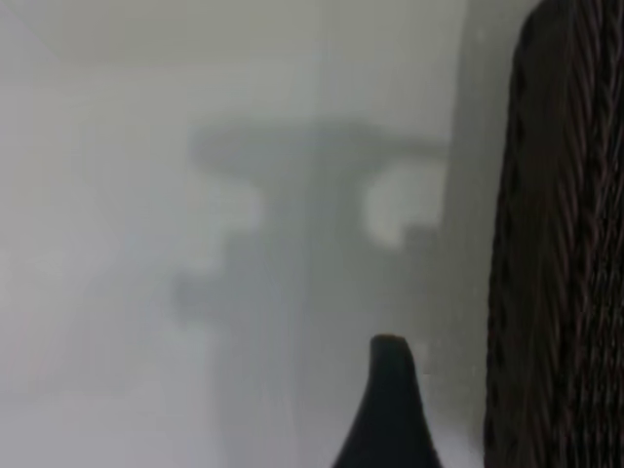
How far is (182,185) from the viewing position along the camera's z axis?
0.988ft

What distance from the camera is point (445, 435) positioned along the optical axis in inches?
12.33

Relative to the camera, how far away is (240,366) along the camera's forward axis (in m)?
0.31

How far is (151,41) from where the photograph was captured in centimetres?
29.6

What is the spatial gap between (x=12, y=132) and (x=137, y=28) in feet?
0.26

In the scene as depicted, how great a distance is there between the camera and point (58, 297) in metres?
0.30

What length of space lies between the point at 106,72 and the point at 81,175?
52 mm

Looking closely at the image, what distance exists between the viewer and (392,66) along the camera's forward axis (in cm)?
30.0

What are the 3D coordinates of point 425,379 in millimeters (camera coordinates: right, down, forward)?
(55, 72, 310)

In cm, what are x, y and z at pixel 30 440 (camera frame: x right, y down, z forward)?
(-14.7, 10.2, 30.7)

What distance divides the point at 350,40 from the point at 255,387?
18.2cm

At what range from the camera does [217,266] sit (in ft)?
0.99

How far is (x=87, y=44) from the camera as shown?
0.967ft

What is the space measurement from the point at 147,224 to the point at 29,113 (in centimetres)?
7.8

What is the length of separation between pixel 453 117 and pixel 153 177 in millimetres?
154

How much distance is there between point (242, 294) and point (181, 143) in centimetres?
8.2

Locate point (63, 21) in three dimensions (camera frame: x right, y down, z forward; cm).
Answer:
(-12.4, -10.7, 29.3)

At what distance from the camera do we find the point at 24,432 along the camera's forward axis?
30.7 centimetres
